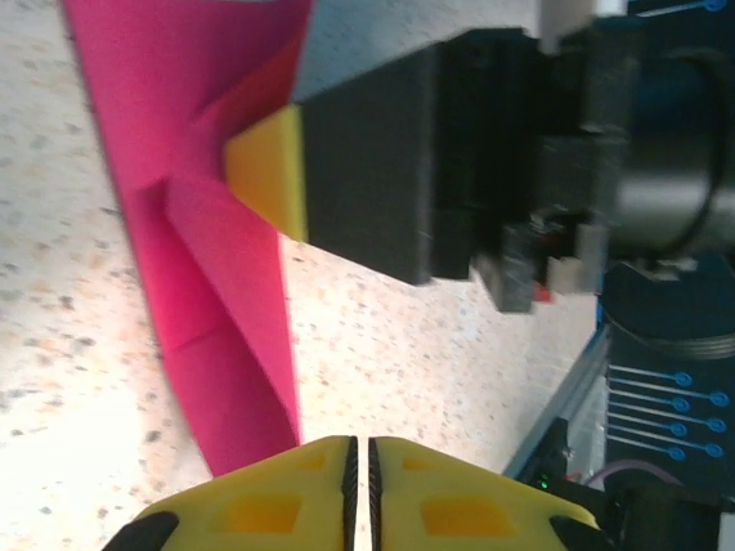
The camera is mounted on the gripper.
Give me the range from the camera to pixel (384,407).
9.7in.

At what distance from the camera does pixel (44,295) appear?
4.7in.

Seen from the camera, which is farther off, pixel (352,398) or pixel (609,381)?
Pixel (609,381).

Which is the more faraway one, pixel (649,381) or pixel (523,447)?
Pixel (649,381).

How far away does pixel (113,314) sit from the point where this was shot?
5.3in.

